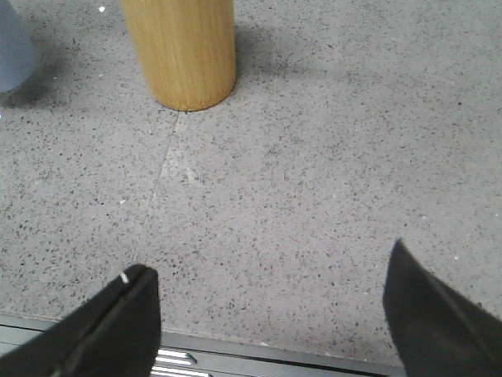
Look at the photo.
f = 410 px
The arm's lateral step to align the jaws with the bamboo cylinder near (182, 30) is 2.3 inches left.
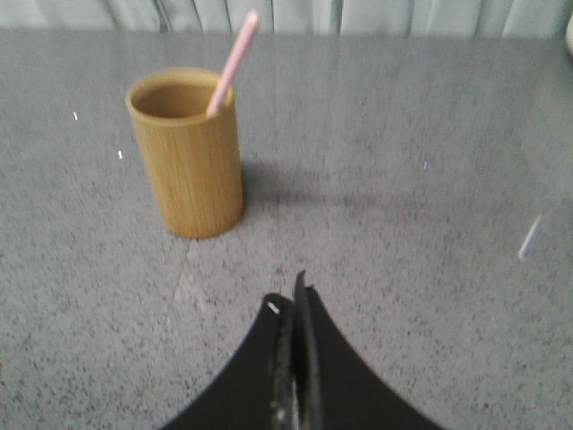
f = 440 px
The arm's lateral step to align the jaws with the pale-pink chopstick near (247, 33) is 1.1 inches left.
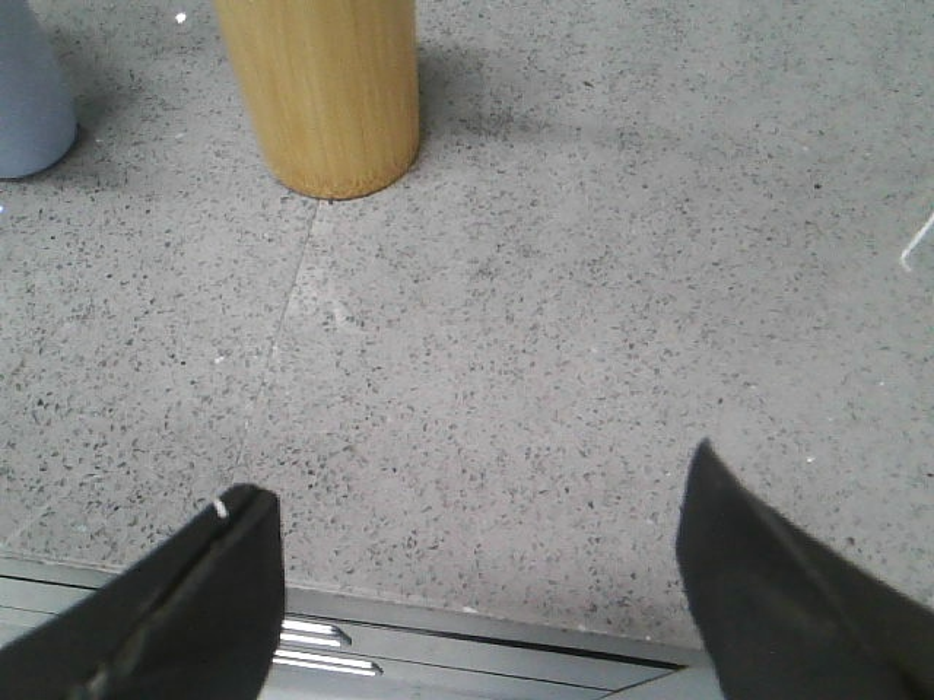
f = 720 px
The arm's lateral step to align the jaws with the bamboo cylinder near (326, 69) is 2.3 inches left.
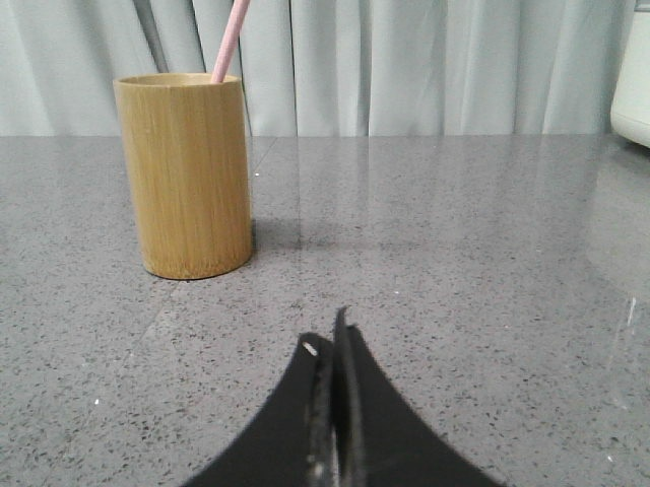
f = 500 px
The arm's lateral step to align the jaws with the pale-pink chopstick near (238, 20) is 2.1 inches left.
